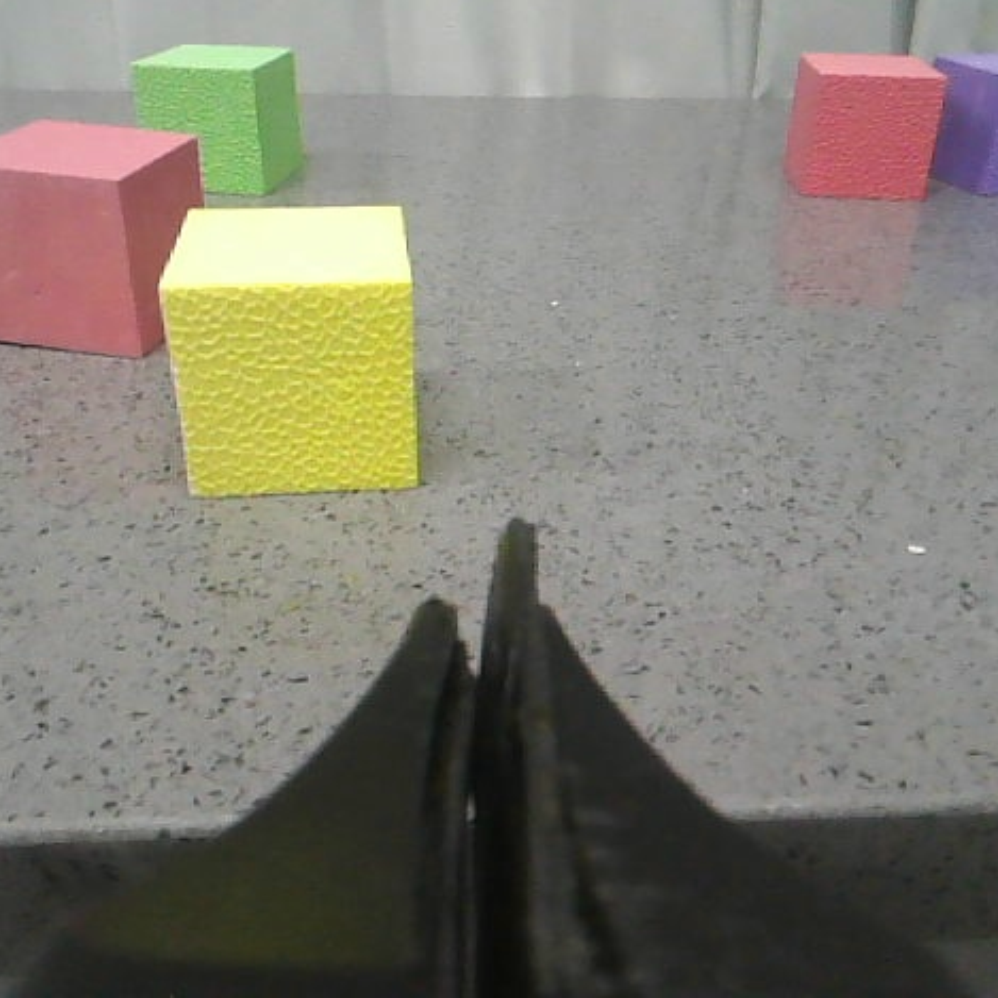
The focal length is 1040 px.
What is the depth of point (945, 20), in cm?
73.6
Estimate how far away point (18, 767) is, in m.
0.194
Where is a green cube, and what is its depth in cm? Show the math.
Location: (226, 94)
Opposite edges: (211, 45), (225, 193)
Apparent size = sqrt((225 - 211)^2 + (193 - 45)^2) = 149 px
Real size: about 7.6 cm
Distance = focal length * real size / apparent size = 1040 * 7.6 / 149 = 53.0 cm
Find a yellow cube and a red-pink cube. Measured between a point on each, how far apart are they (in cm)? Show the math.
Yellow cube: pixel (288, 301), depth: about 25.2 cm
Red-pink cube: pixel (71, 209), depth: about 32.8 cm
Difference across the image: about 9.1 cm
Depth difference = 32.8 - 25.2 = 7.6 cm
Straight-line distance = sqrt(difference across the image^2 + depth difference^2) = sqrt(9.1^2 + 7.6^2) = 11.9 cm
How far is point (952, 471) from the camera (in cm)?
29.5
